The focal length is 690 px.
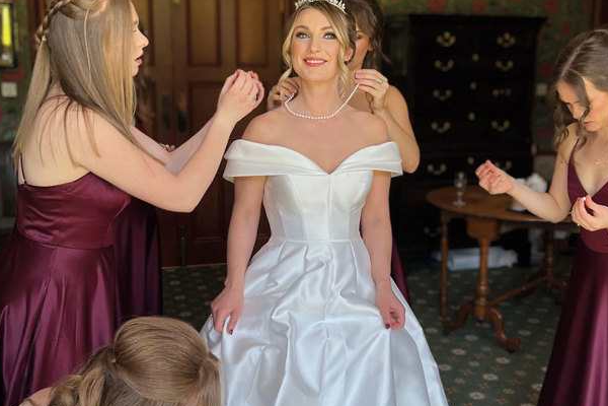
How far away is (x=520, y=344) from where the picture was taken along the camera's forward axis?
3.93 m

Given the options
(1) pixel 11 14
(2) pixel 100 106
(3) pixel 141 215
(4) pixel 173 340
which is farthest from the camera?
(1) pixel 11 14

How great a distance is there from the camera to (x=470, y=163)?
5527mm

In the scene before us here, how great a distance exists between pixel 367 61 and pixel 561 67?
828 mm

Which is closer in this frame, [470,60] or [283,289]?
[283,289]

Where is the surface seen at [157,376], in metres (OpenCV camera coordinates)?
(-0.26, 0.30, 1.22)

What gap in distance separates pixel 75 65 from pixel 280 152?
0.65 m

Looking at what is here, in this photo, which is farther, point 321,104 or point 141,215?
point 141,215

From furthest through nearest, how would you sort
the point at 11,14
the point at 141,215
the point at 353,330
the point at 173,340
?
the point at 11,14 > the point at 141,215 > the point at 353,330 > the point at 173,340

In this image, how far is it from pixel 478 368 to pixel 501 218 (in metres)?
0.80

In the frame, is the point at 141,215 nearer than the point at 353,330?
No

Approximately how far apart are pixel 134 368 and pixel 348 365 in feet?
2.96

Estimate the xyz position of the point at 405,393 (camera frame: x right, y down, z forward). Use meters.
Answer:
(0.30, 0.56, 2.04)

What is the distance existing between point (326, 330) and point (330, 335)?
0.02 metres

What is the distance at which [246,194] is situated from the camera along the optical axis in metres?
2.15

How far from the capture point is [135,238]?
113 inches

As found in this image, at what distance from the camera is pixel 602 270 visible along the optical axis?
2122 mm

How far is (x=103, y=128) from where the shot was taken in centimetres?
171

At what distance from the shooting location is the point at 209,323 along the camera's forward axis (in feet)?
7.19

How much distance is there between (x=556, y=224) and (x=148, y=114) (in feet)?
7.60

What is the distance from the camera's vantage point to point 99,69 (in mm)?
1713

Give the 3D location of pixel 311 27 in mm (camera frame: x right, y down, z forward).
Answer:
(23, -530, 2104)

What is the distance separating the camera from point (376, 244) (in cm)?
225
